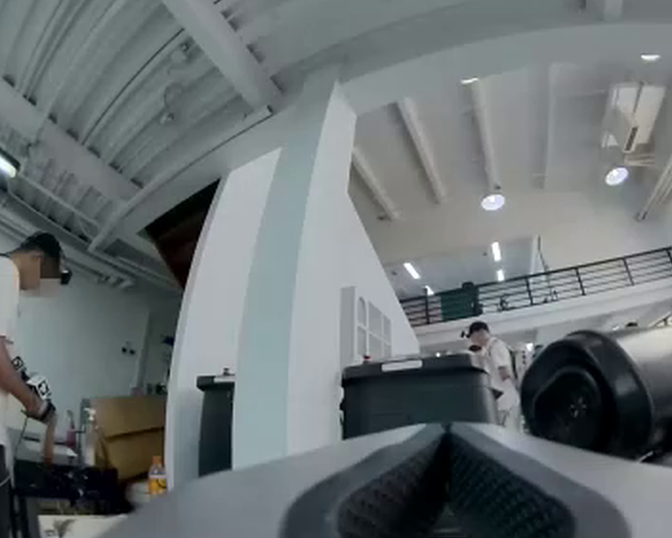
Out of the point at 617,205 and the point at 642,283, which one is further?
the point at 617,205

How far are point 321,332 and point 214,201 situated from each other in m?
1.462

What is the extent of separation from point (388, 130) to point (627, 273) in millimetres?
5741

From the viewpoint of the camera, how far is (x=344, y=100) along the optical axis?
1416mm

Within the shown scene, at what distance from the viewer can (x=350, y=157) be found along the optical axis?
1358mm

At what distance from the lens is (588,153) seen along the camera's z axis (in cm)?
411.0

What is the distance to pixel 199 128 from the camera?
1.998 meters

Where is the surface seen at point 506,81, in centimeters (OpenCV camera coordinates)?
(243.4, -310.1, 357.4)

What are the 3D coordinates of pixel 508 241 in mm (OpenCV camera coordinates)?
(3730, -676, 5537)

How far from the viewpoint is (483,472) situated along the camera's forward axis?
69 mm

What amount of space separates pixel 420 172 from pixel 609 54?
16.687 feet

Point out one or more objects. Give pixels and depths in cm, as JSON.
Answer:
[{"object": "hair dryer", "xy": [611, 388], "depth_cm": 6.6}]

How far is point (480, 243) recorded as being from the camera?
5755mm

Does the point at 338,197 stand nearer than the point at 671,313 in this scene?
Yes

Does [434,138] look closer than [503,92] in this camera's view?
No

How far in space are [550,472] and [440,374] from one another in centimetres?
85.0

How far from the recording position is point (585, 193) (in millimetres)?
4833

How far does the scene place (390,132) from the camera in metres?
4.997
